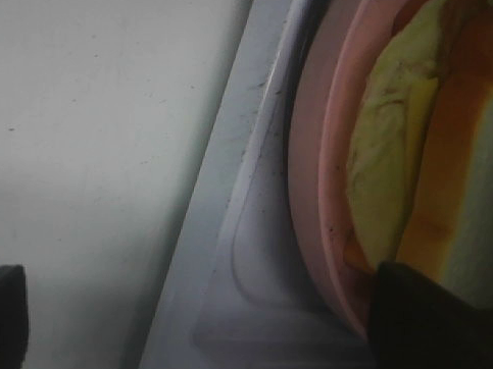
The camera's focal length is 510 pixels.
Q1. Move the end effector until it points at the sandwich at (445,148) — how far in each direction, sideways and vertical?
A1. Right: 10.6 centimetres, up: 0.3 centimetres

